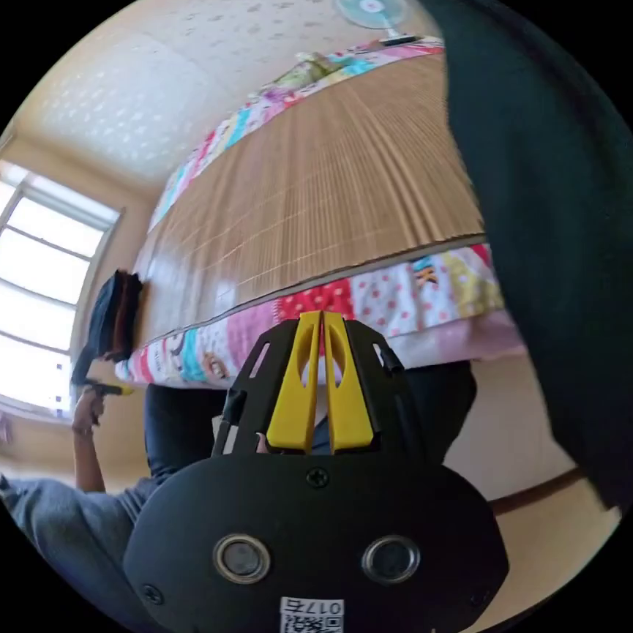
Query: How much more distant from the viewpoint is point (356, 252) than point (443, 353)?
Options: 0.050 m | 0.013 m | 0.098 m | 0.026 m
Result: 0.050 m
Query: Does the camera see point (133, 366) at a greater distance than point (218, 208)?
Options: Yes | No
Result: Yes
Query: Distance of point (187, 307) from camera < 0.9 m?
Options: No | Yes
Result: Yes
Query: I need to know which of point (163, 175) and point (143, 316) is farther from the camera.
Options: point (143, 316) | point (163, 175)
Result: point (163, 175)
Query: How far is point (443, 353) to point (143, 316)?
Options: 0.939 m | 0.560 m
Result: 0.939 m
